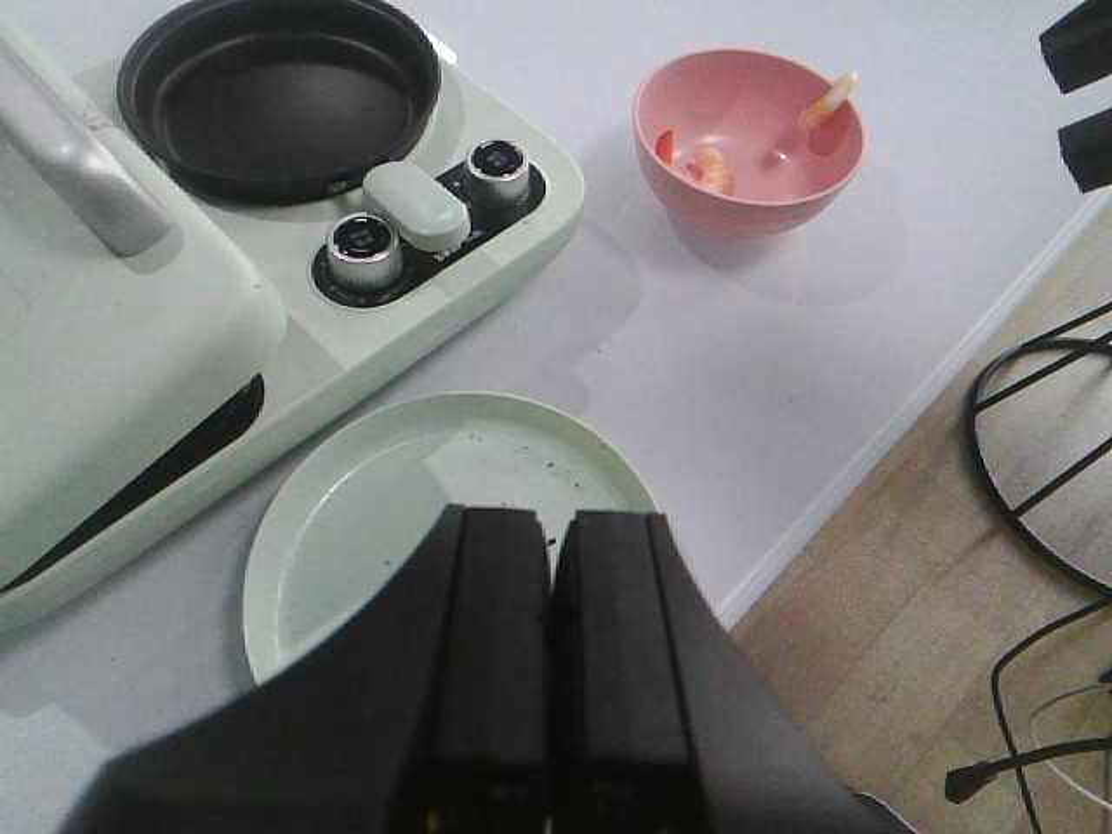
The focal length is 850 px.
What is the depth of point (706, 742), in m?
0.071
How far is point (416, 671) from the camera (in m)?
0.077
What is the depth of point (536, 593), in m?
0.095
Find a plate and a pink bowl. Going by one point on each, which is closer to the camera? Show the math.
Plate: pixel (360, 503), depth ≈ 40.1 cm
Pink bowl: pixel (735, 103), depth ≈ 54.7 cm
Depths: 40.1 < 54.7
Answer: plate
